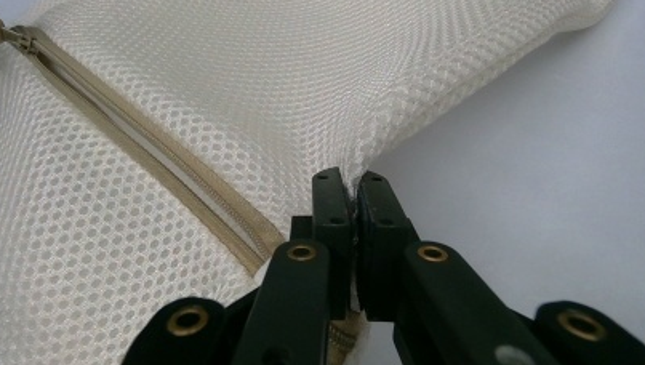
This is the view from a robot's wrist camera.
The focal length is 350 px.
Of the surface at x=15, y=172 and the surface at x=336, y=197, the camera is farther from the surface at x=15, y=172.
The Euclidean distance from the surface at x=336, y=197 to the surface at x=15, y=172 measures 150 millimeters.
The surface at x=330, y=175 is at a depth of 104 millimeters.
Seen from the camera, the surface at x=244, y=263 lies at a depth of 101 millimeters.
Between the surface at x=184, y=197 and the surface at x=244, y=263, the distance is 37 millimeters.
